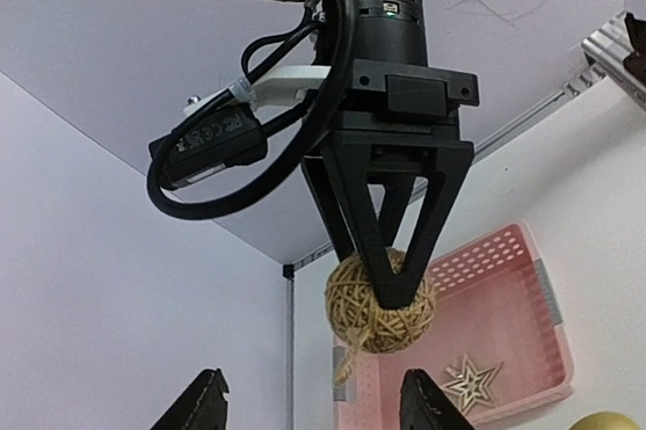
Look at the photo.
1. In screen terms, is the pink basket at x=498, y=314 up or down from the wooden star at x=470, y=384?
up
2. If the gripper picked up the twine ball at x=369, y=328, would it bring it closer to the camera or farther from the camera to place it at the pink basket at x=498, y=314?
farther
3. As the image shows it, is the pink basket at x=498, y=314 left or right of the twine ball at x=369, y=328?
right
